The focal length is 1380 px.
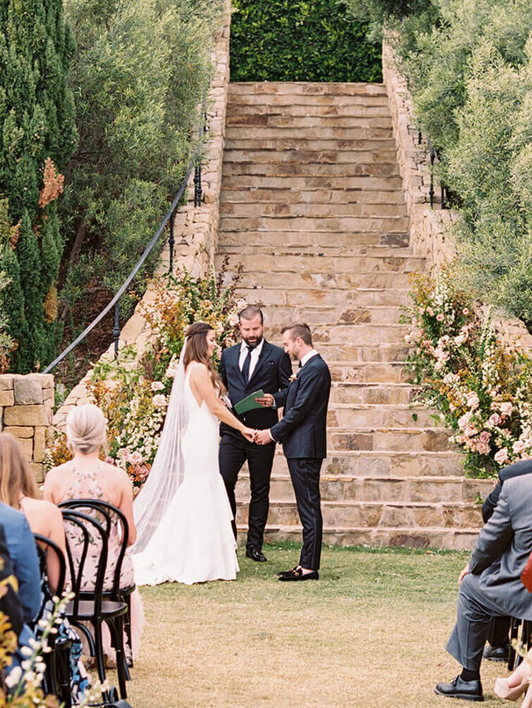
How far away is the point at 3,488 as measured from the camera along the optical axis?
5311 mm

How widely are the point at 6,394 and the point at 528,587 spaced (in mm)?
5901

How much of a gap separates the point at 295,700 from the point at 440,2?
36.2 feet

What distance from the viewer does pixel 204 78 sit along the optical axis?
54.4 feet

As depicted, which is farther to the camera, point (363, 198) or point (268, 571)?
point (363, 198)

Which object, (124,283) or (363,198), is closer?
(124,283)

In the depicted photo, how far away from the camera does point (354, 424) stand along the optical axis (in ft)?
40.5

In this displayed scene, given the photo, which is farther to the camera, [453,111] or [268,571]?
[453,111]

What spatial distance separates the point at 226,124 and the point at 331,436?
864 cm

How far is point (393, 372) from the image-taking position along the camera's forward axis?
13.1m

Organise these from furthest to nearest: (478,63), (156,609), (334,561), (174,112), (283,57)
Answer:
(283,57) > (174,112) > (478,63) > (334,561) > (156,609)

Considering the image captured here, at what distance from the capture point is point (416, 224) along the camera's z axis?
1603 centimetres

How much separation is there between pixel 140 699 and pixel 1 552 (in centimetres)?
265

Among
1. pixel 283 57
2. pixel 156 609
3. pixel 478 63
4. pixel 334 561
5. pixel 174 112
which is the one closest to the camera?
pixel 156 609

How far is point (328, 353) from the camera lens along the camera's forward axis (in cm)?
1343

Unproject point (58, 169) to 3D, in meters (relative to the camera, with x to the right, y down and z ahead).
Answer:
(-2.15, -1.92, 14.28)

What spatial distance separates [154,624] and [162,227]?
6.70m

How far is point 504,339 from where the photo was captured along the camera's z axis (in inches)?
471

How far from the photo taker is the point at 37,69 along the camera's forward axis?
13.8 meters

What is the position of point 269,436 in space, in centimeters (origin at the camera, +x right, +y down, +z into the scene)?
(3, 59, 996)

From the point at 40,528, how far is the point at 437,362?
7.00m

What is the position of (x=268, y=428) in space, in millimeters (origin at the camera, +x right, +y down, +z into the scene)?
(17, 552, 10349)

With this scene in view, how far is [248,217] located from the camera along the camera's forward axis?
654 inches
